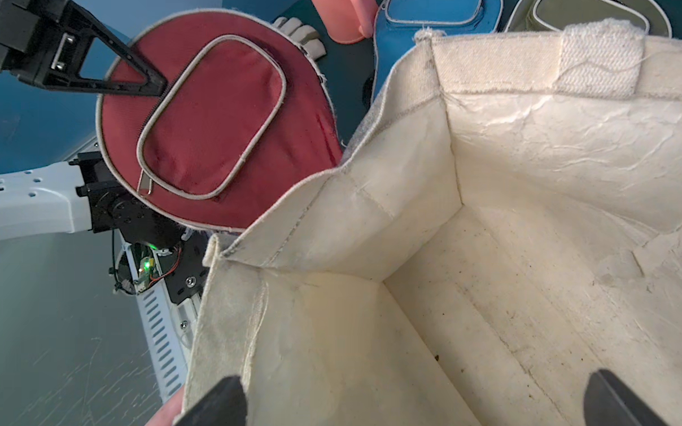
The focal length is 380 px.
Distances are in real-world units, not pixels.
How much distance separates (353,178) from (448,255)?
0.210 meters

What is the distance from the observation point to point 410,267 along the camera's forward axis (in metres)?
0.405

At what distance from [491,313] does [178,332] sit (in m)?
0.396

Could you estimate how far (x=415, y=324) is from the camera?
0.388 metres

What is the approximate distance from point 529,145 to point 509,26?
365 mm

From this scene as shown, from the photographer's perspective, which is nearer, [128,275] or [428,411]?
[428,411]

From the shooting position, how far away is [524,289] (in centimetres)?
35.1

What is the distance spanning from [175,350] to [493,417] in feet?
1.289

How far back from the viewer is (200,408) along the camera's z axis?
0.310 feet

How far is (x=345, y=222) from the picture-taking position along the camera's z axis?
24.5 cm

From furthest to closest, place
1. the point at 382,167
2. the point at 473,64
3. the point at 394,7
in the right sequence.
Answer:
the point at 394,7 > the point at 382,167 > the point at 473,64

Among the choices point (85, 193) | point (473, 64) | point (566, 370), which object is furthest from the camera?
point (85, 193)

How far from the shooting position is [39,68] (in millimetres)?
308

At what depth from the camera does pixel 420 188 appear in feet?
0.913

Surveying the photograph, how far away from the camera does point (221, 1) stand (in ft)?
2.350

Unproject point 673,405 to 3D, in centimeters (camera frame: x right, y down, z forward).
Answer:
(24.5, 13.3, 25.2)

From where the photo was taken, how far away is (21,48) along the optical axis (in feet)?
0.969

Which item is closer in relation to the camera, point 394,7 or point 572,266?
point 572,266

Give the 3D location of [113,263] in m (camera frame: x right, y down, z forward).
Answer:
(-0.332, 0.067, 0.633)

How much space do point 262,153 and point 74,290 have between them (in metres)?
0.446

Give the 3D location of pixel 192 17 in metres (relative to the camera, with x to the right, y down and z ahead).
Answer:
(-0.131, -0.167, 0.361)

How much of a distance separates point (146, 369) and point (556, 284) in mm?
502

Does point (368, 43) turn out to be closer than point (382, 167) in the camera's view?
No
